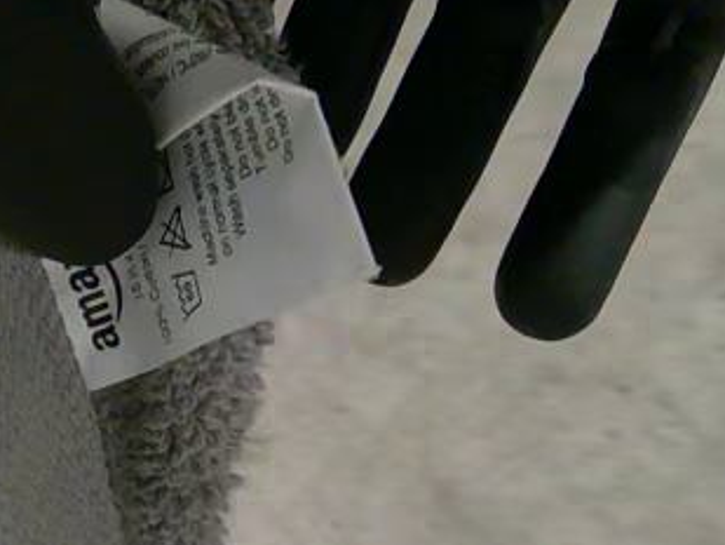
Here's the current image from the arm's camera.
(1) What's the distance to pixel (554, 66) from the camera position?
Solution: 60.3cm
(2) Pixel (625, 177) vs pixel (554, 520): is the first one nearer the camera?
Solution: Yep
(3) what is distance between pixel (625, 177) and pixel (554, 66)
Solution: 48.7cm
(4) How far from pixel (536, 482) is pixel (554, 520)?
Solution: 2.5cm
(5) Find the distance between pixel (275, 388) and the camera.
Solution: 63.8cm
